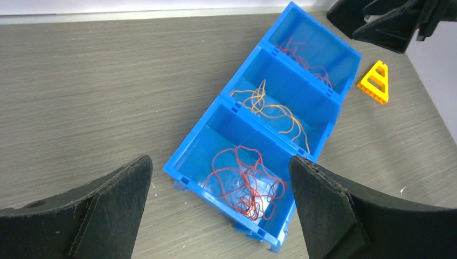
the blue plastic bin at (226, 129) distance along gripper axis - 208 millimetres
